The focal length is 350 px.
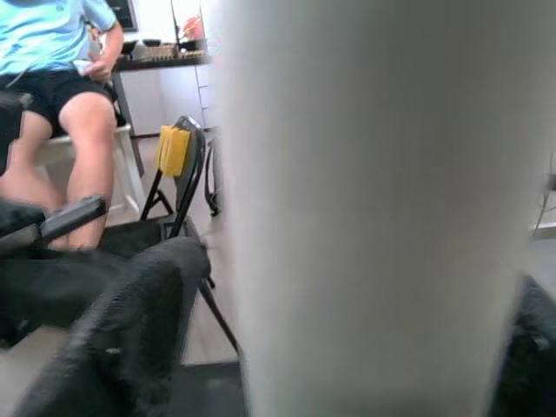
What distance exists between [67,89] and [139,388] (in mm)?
1156

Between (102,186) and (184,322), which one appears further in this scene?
(102,186)

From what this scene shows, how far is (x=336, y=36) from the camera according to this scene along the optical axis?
4.1 centimetres

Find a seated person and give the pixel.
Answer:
[61,79]

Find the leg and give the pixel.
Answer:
(374, 208)

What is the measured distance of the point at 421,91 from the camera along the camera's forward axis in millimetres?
42

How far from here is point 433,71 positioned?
0.043 metres

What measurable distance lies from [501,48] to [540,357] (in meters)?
0.051

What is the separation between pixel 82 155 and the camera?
89.8 cm

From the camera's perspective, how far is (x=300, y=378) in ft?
0.199

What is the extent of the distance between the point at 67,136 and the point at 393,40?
113.3cm

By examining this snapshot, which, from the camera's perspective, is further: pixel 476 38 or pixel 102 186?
pixel 102 186

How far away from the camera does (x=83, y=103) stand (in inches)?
37.05

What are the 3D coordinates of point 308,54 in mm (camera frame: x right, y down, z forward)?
(3, -18, 42)

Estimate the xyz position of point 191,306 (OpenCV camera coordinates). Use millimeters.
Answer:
(-21, 24, 83)

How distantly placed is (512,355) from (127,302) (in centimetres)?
7.0

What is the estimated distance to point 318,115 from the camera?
45 millimetres

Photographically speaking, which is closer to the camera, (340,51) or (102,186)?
(340,51)

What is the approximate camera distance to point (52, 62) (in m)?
1.061
